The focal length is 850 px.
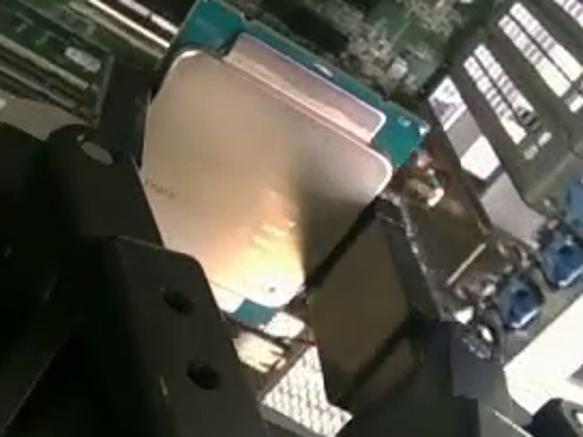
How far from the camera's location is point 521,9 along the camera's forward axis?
33.0 cm

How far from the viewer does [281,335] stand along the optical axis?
15.59 inches

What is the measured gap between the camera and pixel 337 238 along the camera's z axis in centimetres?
15.1

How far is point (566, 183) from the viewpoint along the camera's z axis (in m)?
0.266

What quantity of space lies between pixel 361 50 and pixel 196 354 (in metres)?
0.289

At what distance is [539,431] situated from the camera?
11.7 centimetres

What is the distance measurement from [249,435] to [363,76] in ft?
0.982

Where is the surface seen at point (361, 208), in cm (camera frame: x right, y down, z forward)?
(1.2, -0.2, 14.8)

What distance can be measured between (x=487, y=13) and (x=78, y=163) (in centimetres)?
27.9

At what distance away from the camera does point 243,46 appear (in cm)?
13.0

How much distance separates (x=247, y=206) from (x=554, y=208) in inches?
5.98

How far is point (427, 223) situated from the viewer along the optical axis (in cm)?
31.4

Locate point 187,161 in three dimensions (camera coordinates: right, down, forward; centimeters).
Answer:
(-1.7, -0.9, 14.0)

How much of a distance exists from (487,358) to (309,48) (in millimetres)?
247

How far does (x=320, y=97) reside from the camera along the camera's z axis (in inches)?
5.35

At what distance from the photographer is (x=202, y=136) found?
0.137 meters

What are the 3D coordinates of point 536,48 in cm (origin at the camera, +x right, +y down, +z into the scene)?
(8.7, -6.1, 30.8)

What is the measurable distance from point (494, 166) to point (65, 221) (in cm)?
22.6
